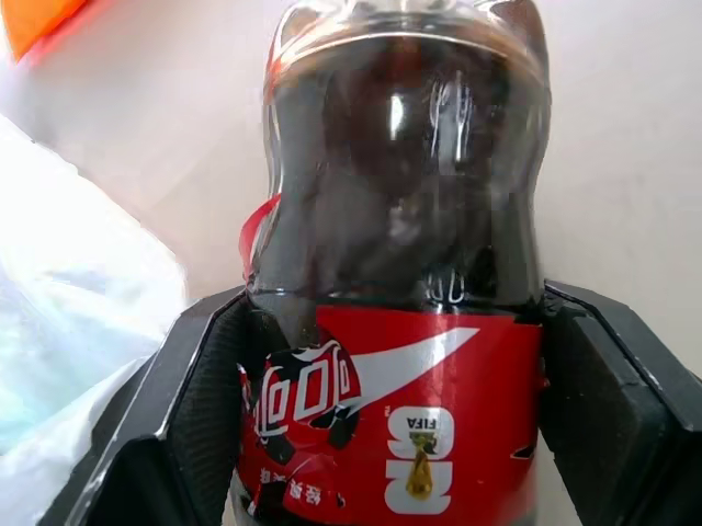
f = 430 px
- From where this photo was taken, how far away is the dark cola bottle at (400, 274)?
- About 7.1 cm from the camera.
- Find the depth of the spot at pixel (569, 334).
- Estimated at 7.4 cm.
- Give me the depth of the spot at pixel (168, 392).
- Close to 6.4 cm.
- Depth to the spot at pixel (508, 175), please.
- 7.4 cm.
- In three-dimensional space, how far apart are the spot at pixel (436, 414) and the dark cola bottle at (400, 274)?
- About 2.2 cm.
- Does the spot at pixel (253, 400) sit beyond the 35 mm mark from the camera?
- yes
